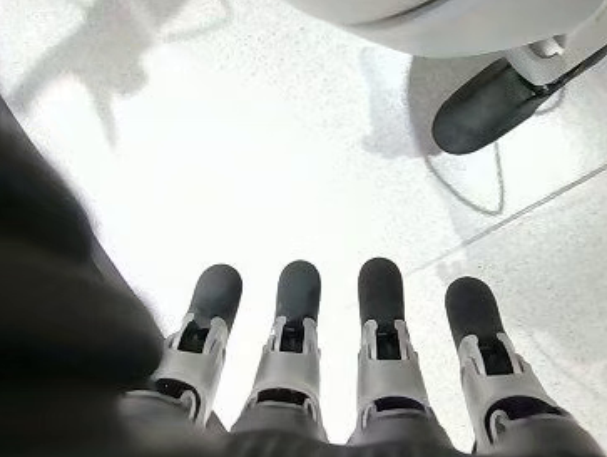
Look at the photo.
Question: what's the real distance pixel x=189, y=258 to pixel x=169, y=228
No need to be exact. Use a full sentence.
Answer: The real-world distance between pixel x=189, y=258 and pixel x=169, y=228 is approximately 46 mm.

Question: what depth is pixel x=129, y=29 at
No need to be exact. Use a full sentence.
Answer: Along the camera's viewing axis, pixel x=129, y=29 is 631 mm out.

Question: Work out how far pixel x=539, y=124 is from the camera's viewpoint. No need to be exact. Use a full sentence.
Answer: The range from the camera to pixel x=539, y=124 is 515 mm.

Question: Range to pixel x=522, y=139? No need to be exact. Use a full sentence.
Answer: In camera coordinates, pixel x=522, y=139 has a depth of 517 mm.

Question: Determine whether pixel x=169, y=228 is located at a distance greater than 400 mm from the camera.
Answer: Yes

